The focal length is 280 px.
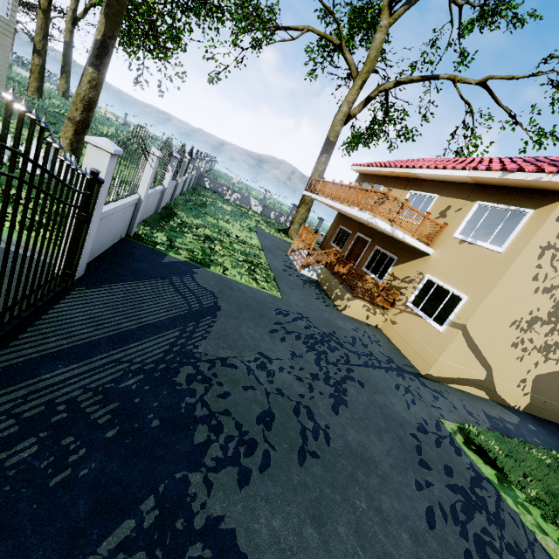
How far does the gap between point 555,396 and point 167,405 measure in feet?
47.6

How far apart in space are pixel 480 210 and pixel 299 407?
9.33 metres

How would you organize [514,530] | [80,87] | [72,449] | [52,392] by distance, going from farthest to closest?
[80,87]
[514,530]
[52,392]
[72,449]

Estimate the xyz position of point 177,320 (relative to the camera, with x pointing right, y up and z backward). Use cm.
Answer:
(-205, -82, -562)

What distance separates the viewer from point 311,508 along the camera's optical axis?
135 inches

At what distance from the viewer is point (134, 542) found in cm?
241

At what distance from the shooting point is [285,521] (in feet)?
10.3

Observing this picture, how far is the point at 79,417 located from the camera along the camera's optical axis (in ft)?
10.2

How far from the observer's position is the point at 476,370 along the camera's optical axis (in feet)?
31.3

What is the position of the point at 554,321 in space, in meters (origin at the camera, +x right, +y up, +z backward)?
(9.11, -1.41, -9.27)

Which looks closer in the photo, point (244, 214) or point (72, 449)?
point (72, 449)

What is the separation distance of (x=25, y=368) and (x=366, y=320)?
10716 millimetres

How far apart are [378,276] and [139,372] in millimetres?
11584

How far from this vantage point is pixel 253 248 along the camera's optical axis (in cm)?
1427

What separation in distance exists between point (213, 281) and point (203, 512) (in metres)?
5.87

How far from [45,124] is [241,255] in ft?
30.7

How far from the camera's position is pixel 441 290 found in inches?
390

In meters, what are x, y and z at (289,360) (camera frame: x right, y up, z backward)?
(0.22, -1.80, -6.24)

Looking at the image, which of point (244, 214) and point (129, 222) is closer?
point (129, 222)

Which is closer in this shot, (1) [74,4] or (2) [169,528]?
(2) [169,528]

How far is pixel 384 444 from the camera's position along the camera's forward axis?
5180 millimetres

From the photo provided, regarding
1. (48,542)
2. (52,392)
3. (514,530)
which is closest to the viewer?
(48,542)

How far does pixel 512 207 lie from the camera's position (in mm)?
8641
